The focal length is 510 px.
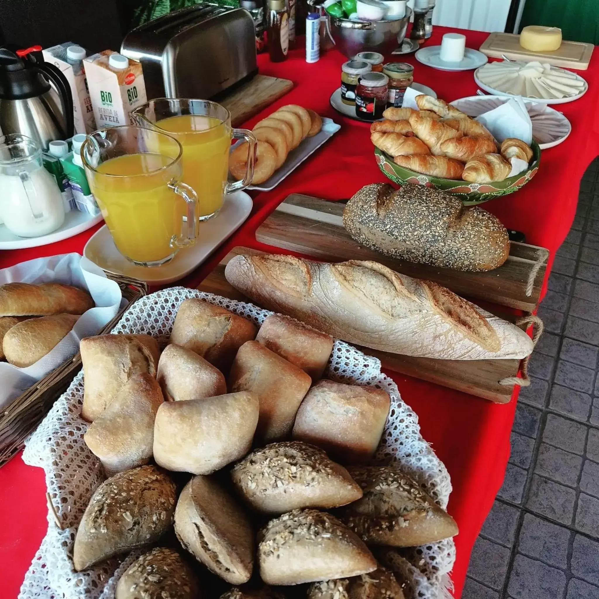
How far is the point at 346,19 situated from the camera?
1.60m

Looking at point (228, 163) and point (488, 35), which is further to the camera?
point (488, 35)

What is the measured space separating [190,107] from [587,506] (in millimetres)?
1461

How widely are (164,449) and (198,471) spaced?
4 cm

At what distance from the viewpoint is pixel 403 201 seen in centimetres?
94

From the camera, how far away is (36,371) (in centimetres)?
67

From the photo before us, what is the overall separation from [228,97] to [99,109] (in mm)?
555

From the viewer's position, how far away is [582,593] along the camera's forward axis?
49.5 inches

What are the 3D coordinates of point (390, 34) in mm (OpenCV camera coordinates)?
(290, -841, 1624)

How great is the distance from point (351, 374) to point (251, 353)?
15cm

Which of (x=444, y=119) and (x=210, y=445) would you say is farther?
(x=444, y=119)

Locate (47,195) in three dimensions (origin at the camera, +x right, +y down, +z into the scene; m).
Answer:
(-0.47, -0.19, 0.95)

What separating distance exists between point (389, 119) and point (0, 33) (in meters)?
2.14

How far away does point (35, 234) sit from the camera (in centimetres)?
98

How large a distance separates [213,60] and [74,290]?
92 cm

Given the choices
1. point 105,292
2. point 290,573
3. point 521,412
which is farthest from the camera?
point 521,412

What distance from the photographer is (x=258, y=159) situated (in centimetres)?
117

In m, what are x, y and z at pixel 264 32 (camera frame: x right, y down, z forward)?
(-0.13, -0.98, 1.88)

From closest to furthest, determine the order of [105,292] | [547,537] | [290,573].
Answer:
[290,573], [105,292], [547,537]

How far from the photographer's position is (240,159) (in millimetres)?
1182

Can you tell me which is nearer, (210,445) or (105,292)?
(210,445)

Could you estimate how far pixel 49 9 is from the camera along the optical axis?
2500mm

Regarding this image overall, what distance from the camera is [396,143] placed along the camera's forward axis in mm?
1126
